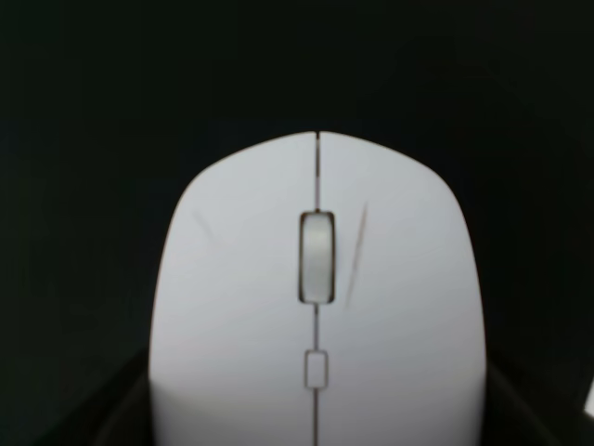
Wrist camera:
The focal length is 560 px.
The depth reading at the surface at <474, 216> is 15 cm.
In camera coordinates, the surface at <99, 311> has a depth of 17 cm.
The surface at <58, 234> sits 17 cm from the camera.
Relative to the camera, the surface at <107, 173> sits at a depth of 16 cm.
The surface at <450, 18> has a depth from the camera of 15 cm.
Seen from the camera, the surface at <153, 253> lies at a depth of 16 cm.
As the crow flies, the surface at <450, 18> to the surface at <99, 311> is 13 cm.
